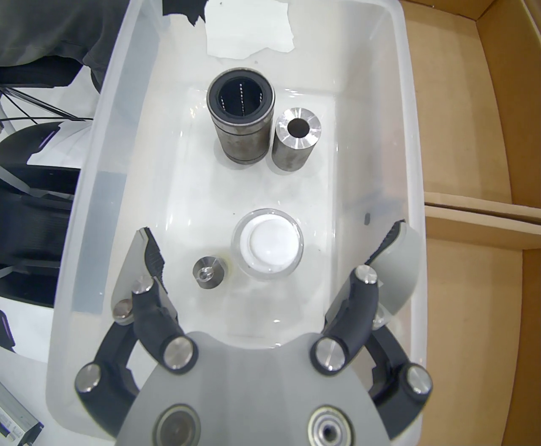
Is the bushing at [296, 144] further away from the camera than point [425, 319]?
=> Yes
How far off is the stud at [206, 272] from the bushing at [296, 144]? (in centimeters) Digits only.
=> 12.3
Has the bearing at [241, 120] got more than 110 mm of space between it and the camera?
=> Yes
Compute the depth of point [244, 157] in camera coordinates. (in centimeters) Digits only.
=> 19.7
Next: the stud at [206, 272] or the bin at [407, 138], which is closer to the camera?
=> bin
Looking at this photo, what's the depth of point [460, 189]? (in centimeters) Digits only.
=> 20.9
